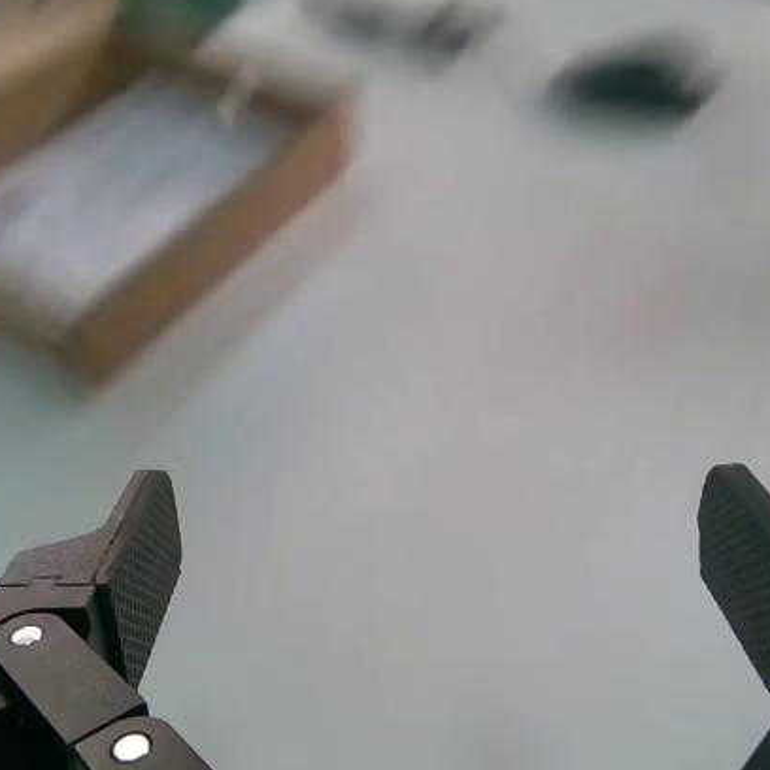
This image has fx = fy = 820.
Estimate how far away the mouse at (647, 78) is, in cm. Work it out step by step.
True size ≈ 11.7 cm
Endpoints: (553, 78), (710, 78)
Size in the image = 710 − 553 = 157 px
Depth = focal length × true size / size in the image = 820 × 11.7 / 157 = 61.1 cm
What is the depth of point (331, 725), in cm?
30.6
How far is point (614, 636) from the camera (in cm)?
33.4
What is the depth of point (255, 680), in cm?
31.4
